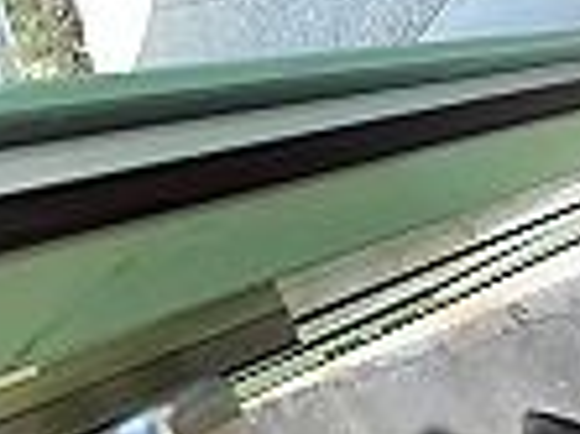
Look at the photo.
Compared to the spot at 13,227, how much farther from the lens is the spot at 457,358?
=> Approx. 118.7 centimeters.
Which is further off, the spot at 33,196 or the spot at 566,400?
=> The spot at 566,400.
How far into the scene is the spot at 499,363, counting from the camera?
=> Approx. 119.9 centimeters.
